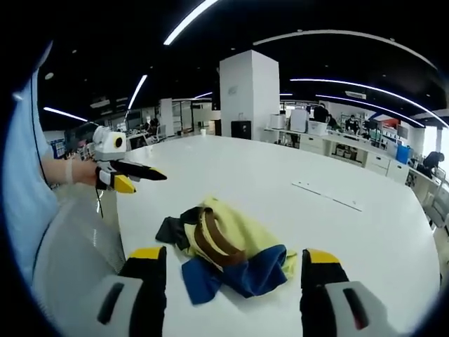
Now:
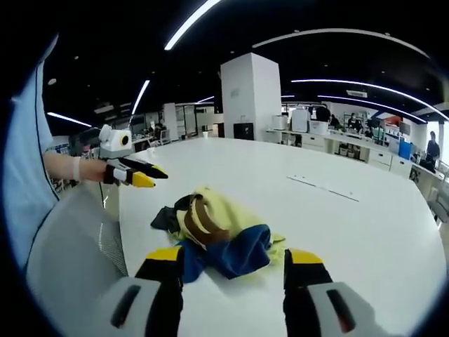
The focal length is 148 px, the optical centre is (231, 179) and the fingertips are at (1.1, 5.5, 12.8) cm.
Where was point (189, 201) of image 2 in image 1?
[198, 214]
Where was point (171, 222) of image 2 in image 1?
[179, 237]
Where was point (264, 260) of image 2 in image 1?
[282, 279]
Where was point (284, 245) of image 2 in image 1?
[296, 259]
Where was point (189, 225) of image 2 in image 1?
[200, 242]
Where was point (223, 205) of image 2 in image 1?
[235, 221]
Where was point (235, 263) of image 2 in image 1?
[253, 284]
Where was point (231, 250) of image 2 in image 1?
[249, 271]
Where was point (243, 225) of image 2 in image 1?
[260, 245]
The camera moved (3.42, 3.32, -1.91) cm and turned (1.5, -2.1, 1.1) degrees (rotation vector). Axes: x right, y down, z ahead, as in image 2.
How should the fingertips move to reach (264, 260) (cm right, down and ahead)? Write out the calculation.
In image 1: (282, 279)
Lens distortion: too large to triangulate
Depth by eye ≈ 17.8 cm
Right of the camera ≈ 4.5 cm
Down from the camera ≈ 11.0 cm
From the fingertips = (right, down, depth) - fingertips = (4.5, 11.0, 17.8) - (1.1, 5.5, 12.8) = (3.4, 5.5, 5.0) cm
Would the fingertips close on that exact spot? no
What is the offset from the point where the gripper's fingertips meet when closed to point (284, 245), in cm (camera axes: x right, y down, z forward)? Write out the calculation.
In image 1: (296, 259)
Lens distortion: too large to triangulate
Depth by eye ≈ 23.2 cm
Right of the camera ≈ 9.3 cm
Down from the camera ≈ 11.6 cm
From the fingertips = (right, down, depth) - fingertips = (9.3, 11.6, 23.2) - (1.1, 5.5, 12.8) = (8.2, 6.1, 10.4) cm
Would the fingertips close on that exact spot? no
